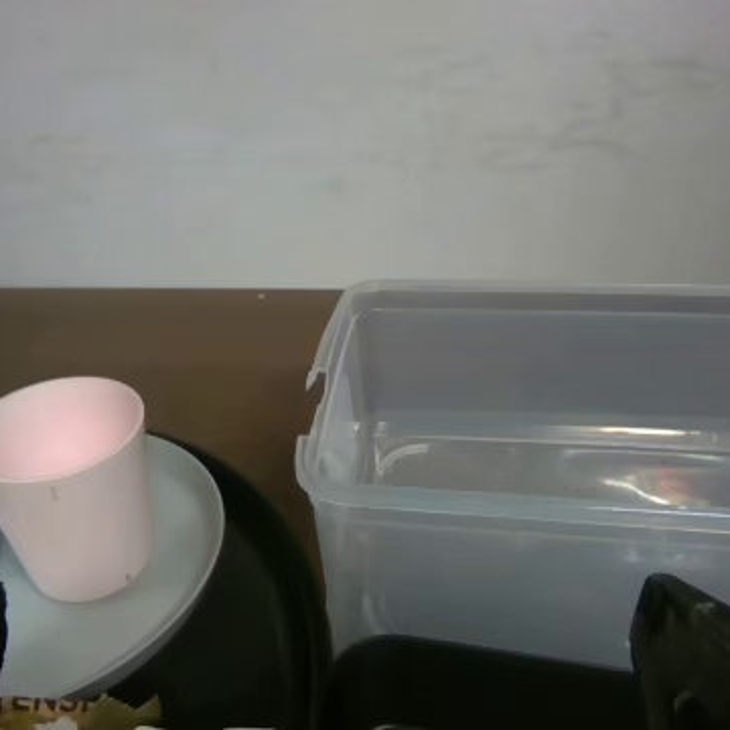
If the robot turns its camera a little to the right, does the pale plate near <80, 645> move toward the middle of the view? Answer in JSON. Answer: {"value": "no"}
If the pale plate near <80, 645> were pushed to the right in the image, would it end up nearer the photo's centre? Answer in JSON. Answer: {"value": "yes"}
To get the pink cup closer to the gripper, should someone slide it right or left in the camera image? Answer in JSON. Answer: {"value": "right"}
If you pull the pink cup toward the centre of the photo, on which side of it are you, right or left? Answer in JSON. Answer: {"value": "right"}
